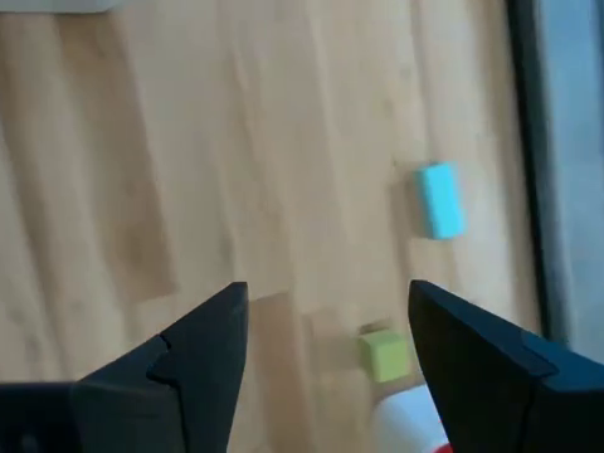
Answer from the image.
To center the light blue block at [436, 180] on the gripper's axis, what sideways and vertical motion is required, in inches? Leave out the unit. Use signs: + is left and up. (-4.2, -1.1)
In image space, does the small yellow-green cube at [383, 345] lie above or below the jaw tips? below
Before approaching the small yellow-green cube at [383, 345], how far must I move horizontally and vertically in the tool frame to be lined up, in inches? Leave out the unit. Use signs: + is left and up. (-2.4, -5.9)
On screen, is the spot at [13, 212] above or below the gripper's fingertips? above
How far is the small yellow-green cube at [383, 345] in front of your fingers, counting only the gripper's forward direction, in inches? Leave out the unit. 7.1
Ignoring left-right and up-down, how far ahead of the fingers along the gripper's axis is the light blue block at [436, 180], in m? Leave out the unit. 0.240
